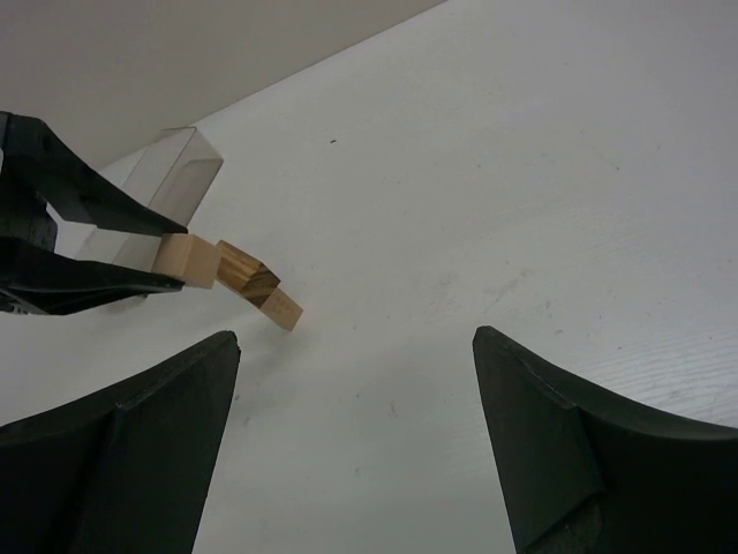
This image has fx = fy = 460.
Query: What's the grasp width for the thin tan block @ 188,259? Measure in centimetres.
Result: approximately 4.0 centimeters
